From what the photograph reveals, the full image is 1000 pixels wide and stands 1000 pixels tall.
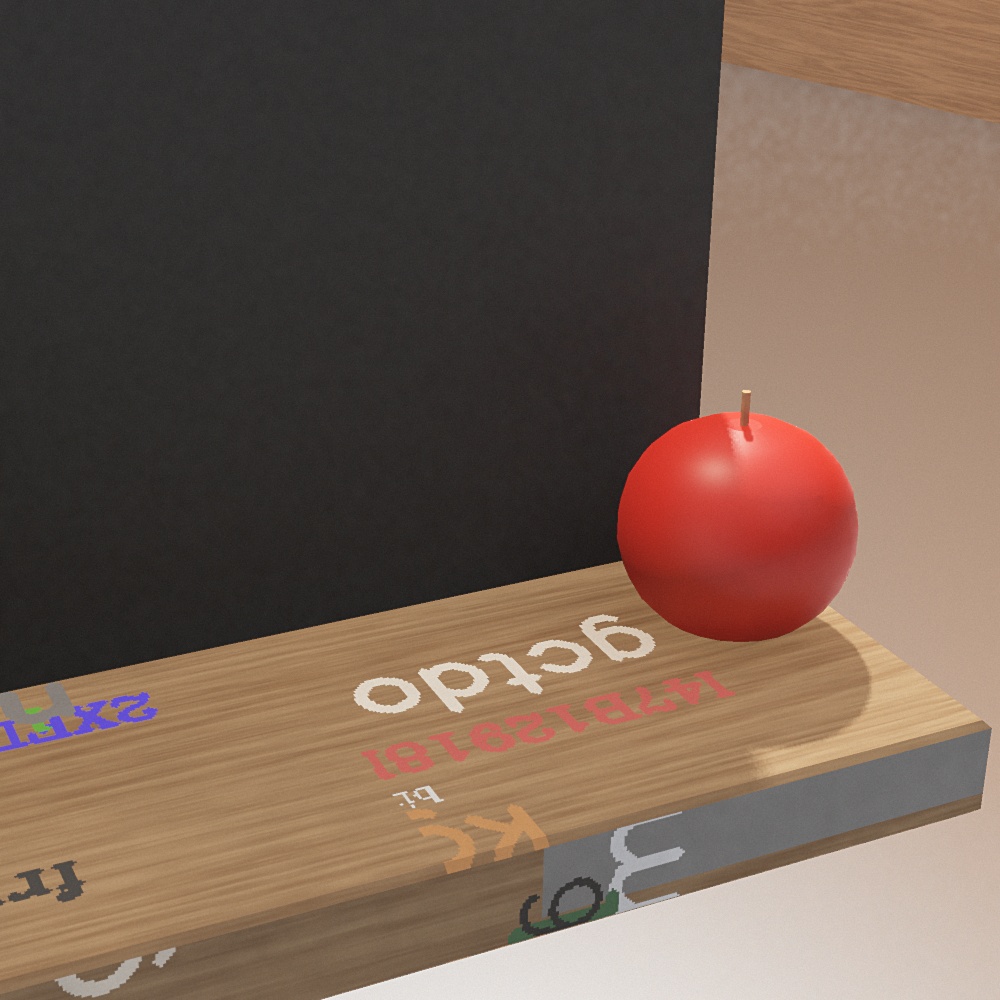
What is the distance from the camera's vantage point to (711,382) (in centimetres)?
245.3

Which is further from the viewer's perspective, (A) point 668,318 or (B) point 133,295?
(A) point 668,318

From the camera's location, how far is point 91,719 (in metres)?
0.517

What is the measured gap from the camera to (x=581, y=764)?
50.0cm

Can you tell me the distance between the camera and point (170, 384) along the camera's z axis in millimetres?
516

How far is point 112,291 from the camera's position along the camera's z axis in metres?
0.499

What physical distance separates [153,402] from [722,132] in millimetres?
3265

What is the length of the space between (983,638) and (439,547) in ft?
4.453

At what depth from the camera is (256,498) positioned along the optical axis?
541 mm

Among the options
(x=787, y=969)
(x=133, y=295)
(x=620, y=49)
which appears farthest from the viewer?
(x=787, y=969)

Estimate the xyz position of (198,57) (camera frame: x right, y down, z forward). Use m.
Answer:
(-0.076, -0.112, 0.486)

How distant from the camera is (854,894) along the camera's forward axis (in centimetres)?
146.4

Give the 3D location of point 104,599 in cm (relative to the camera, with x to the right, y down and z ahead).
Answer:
(-11.0, 2.8, 53.2)

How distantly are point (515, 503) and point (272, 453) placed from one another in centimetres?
8.2

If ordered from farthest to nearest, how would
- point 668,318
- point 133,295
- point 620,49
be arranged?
point 668,318
point 620,49
point 133,295

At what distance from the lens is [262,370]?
52.7 cm

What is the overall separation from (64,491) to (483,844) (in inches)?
5.89

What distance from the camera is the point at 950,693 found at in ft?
5.719

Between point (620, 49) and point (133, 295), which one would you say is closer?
point (133, 295)

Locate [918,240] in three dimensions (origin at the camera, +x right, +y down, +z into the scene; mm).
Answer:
(661, -410, 3036)

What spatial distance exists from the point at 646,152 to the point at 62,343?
17.6 cm

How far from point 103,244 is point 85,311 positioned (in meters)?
0.018

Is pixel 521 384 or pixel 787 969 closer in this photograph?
pixel 521 384
